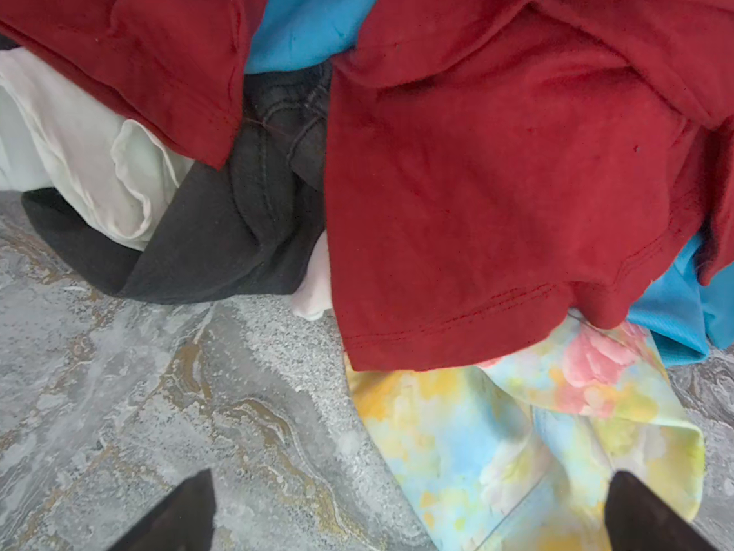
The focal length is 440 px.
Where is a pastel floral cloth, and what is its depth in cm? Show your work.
Position in the image: (507, 439)
Endpoints: (422, 519), (671, 389)
Size in pixels = sqrt((671 - 422)^2 + (519 - 389)^2) = 281 px
Physical size ≈ 13.4 cm
Distance from the camera = focal length * physical size / size in pixels = 440 * 13.4 / 281 = 21.0 cm
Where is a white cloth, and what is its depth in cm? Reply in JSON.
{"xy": [47, 138], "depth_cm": 16.5}
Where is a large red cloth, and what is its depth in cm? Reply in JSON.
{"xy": [558, 98], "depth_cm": 17.0}
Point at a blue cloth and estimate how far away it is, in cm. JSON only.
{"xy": [687, 313], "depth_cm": 24.3}
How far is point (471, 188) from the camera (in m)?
0.187
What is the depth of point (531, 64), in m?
0.167
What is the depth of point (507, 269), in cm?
18.6
